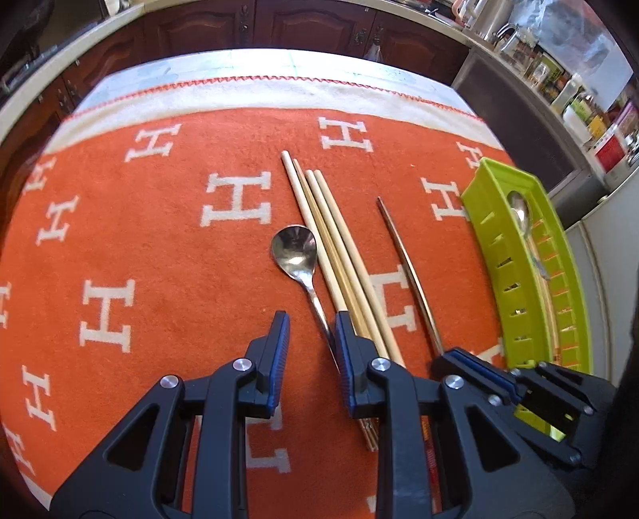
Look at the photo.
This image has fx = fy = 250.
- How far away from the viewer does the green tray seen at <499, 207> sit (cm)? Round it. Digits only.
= 15
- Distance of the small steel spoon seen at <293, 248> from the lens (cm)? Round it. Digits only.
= 14
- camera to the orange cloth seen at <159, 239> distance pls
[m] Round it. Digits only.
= 0.14
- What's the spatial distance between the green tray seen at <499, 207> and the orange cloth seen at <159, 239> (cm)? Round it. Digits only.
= 25
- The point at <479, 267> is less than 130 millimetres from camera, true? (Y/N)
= N.
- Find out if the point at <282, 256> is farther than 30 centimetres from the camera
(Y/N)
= N.
